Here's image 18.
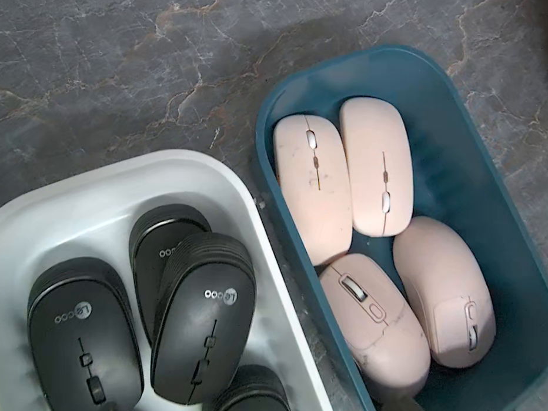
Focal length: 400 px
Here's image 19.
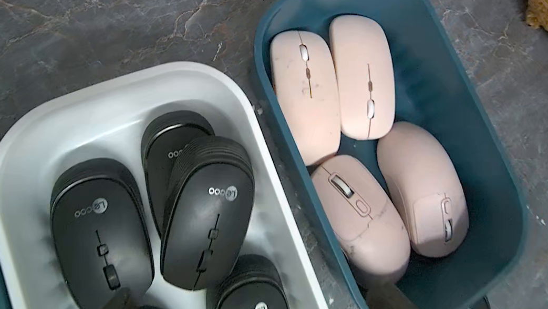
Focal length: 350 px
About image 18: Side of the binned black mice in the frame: left.
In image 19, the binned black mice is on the left.
